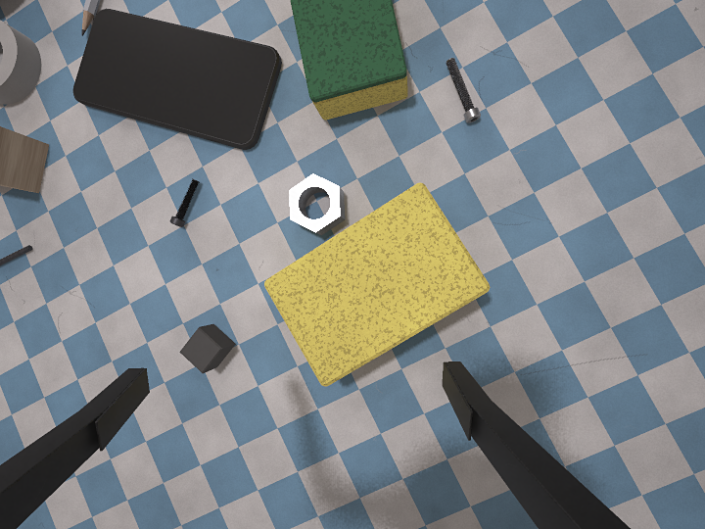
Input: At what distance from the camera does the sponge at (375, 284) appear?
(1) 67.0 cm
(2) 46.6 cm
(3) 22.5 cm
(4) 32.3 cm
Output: 3
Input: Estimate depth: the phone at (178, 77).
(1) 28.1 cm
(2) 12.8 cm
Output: 1
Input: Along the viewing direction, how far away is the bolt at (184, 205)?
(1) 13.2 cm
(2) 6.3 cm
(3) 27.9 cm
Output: 3
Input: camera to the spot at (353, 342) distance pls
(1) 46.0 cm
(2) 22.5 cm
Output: 2
